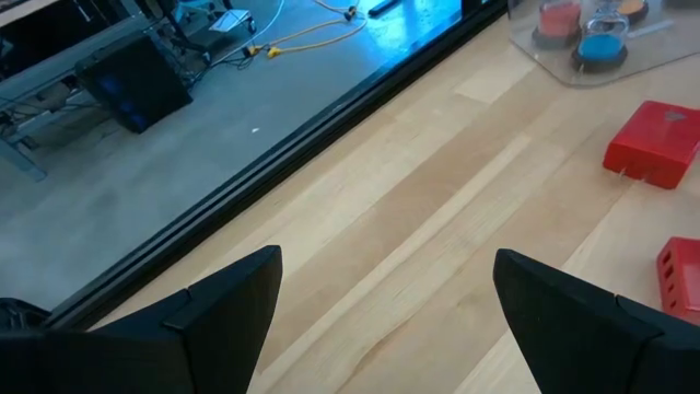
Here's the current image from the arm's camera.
Depth reading at the spot at pixel column 245, row 215?
34.2 centimetres
Need depth of the spot at pixel column 100, row 76 from the camera.
213.4 centimetres
Measure the straight-line distance from the spot at pixel column 96, row 208 to the spot at pixel column 208, row 325.
235.0 centimetres
Estimate depth: the spot at pixel column 96, row 208.
195.2 centimetres
how far is the spot at pixel column 317, row 222 from the spot at pixel column 245, row 215 in real life
7.9 centimetres
